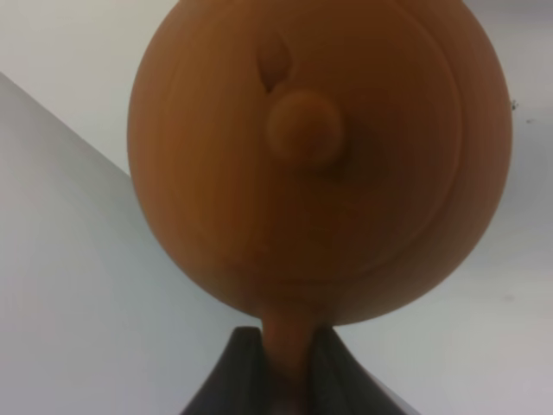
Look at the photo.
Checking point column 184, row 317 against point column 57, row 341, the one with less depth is point column 57, row 341.
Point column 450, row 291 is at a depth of 26 centimeters.
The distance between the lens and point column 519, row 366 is 27 centimeters.
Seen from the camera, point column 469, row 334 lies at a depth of 28 centimeters.
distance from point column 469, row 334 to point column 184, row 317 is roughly 18 centimeters
